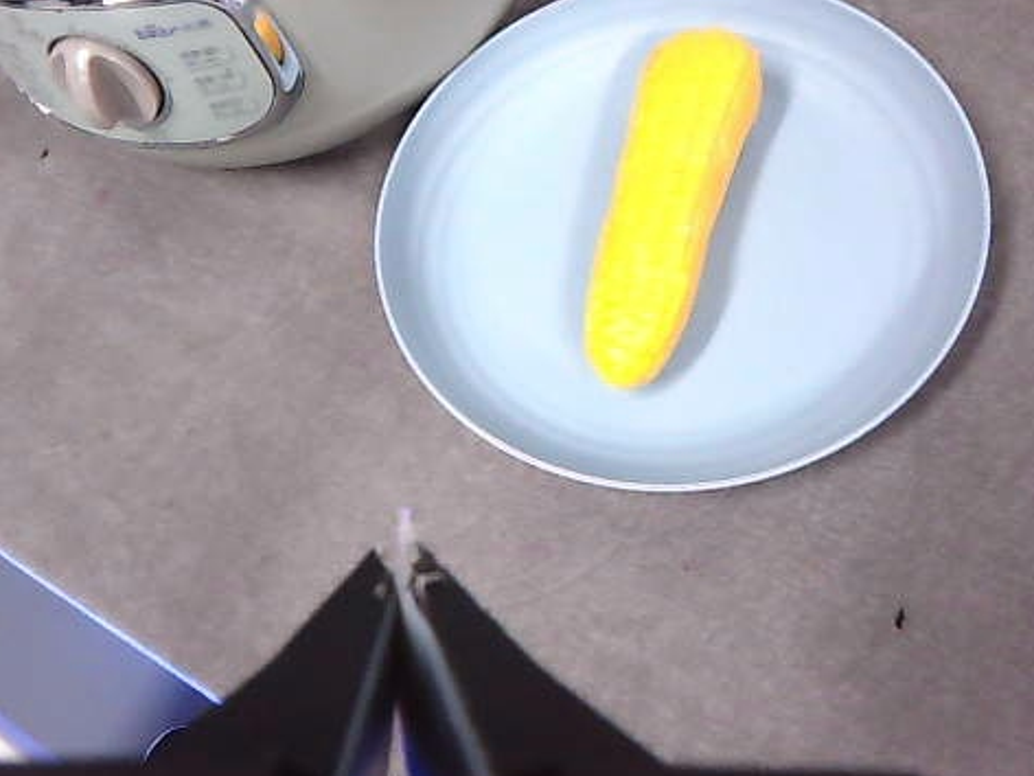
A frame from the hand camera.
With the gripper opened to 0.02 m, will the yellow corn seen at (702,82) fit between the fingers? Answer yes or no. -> No
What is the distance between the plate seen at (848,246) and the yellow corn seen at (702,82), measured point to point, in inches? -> 2.9 in
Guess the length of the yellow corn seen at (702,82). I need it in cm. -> About 13.0 cm.
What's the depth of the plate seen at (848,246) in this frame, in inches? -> 13.2 in or so.
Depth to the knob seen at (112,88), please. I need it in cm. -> The camera is 34.1 cm from the knob seen at (112,88).
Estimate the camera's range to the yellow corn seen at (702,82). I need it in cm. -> Somewhere near 33.3 cm.
